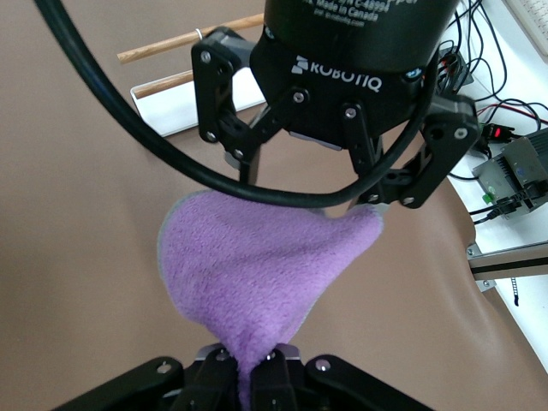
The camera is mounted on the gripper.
Work out how far point column 295, row 38 is from the camera's viewpoint. Answer in inches. Roughly is fine. Return JSON.
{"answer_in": 5}
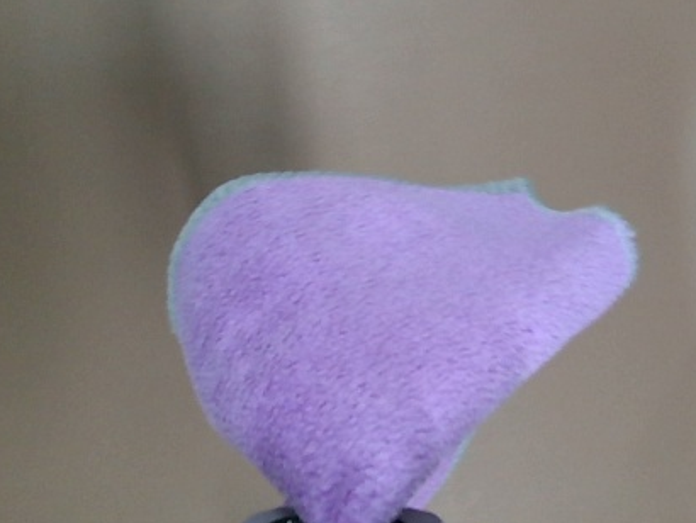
Work out how far point column 469, row 163 is from the camera's viewpoint. Answer in inches. Roughly is fine. Return JSON.
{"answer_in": 20}
